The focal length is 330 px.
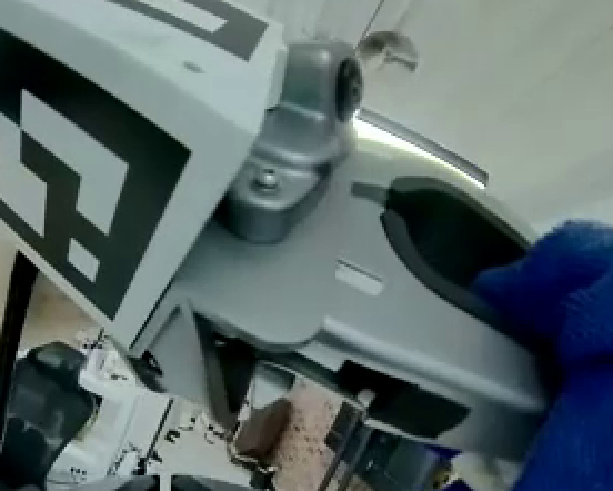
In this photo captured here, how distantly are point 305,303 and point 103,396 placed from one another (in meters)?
1.68

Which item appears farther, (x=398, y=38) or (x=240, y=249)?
(x=398, y=38)

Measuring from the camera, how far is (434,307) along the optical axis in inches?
3.54

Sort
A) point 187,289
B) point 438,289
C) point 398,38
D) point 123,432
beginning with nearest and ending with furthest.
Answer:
1. point 187,289
2. point 438,289
3. point 398,38
4. point 123,432

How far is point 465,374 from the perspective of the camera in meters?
0.08

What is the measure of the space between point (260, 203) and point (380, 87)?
5.928 ft

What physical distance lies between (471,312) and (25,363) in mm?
1683

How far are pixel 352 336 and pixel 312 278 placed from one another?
0.63 inches

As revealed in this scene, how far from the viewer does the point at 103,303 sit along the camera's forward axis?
0.07m

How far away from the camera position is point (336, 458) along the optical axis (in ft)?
6.58

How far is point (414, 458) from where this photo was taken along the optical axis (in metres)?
1.58

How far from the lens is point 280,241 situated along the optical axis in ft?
0.28

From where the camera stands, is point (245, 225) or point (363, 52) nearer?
point (245, 225)

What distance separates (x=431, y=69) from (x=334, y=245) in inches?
66.42

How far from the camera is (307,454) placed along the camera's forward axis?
2833mm

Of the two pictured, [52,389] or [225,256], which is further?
[52,389]

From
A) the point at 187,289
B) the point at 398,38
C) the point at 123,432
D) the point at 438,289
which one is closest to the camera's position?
the point at 187,289

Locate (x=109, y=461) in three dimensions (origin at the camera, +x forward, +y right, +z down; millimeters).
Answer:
(1275, -932, 1100)

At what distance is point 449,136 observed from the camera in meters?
1.84

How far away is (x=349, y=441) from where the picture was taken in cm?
198.5

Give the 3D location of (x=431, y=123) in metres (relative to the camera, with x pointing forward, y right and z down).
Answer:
(1.795, 0.642, -0.607)

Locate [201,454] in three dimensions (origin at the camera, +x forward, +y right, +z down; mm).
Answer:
(3160, -1029, 2310)

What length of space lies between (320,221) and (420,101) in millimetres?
1816
